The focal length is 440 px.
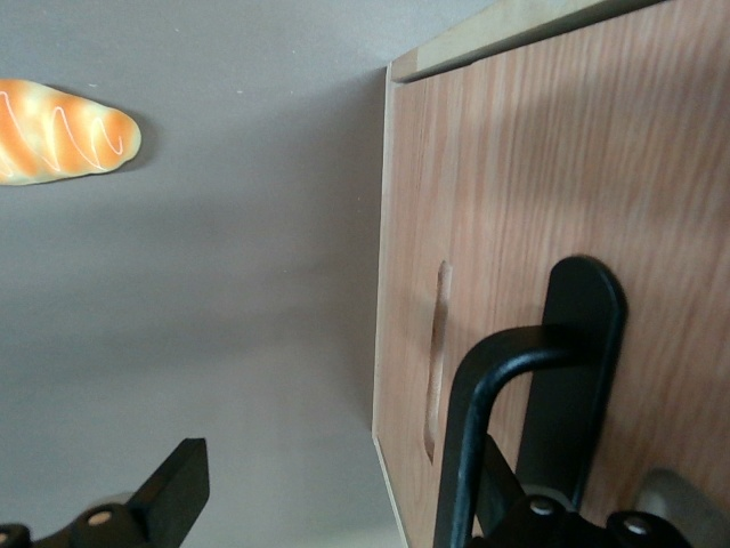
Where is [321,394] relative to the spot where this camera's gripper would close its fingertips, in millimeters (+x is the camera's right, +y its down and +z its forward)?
(-32, 54, 252)

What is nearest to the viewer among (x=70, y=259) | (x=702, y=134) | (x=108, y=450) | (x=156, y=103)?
(x=702, y=134)

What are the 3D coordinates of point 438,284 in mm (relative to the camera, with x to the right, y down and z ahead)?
(38, 2, 243)

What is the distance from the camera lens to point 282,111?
329 millimetres

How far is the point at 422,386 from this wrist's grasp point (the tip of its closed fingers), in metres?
0.125

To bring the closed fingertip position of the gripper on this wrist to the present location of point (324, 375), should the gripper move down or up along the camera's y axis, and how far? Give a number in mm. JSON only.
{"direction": "down", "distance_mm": 35}

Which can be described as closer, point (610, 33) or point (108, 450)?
point (610, 33)

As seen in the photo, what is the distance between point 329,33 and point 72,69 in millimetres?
176

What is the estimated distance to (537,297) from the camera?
0.145m

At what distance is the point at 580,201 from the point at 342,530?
18.45 inches

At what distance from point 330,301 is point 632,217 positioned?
30.1cm

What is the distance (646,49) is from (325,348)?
1.110 feet

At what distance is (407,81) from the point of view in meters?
0.293

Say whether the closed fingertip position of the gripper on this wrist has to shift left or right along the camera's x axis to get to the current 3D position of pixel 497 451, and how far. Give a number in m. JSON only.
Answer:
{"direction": "right", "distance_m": 0.051}

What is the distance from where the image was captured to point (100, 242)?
33.5cm

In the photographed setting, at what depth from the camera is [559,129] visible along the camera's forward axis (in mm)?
130

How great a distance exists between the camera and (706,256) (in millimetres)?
86

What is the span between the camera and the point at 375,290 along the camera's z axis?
0.391 meters

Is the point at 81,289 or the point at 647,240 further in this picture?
the point at 81,289

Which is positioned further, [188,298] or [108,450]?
[108,450]

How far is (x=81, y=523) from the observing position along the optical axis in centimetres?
9.8

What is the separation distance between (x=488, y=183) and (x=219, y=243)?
0.242 meters

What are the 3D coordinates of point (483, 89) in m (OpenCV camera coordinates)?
(0.046, -0.077, 0.178)

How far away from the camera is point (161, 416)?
392 millimetres

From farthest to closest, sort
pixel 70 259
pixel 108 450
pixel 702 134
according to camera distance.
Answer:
pixel 108 450, pixel 70 259, pixel 702 134

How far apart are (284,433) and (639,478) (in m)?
0.362

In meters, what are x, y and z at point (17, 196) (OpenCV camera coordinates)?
(-0.251, -0.060, 0.315)
